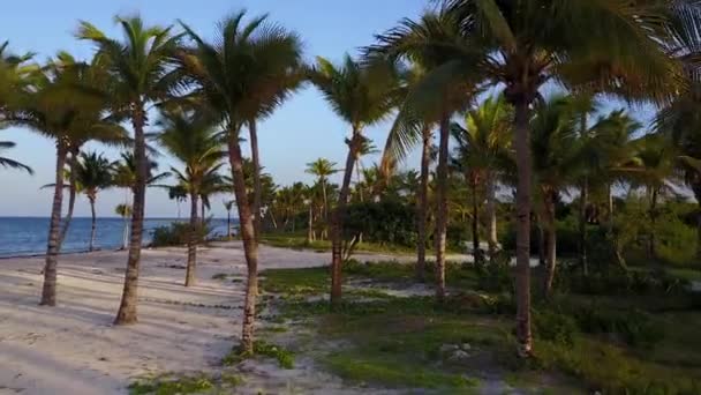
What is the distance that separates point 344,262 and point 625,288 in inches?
487

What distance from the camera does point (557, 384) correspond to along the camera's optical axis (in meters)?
9.23

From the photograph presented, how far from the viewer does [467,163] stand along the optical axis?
24.8 metres

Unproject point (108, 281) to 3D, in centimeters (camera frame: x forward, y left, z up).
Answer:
(2400, 901, -312)

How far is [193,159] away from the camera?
22.3m

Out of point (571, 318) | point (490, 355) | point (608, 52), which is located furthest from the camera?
point (571, 318)

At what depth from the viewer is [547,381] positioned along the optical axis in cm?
932

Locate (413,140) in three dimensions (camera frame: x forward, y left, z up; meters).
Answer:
(11.12, -1.09, 0.99)

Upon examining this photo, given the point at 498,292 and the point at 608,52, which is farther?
the point at 498,292

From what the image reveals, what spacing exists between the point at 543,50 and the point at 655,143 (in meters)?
14.7

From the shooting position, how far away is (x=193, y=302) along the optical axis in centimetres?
1859

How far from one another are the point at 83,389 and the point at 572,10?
27.6 ft

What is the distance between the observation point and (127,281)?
14.7 meters

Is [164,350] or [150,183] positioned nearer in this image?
[164,350]

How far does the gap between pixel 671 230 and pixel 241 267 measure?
2347 cm

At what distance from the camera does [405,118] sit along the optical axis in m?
10.3

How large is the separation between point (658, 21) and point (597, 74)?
1504 mm

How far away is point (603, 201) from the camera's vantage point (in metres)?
34.8

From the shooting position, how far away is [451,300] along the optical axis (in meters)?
17.3

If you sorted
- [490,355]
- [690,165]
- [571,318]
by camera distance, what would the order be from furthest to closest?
[690,165] → [571,318] → [490,355]

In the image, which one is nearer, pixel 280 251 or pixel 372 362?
pixel 372 362

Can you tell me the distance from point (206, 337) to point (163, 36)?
6.74m

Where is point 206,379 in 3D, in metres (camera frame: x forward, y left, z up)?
(9.30, 2.08, -2.63)
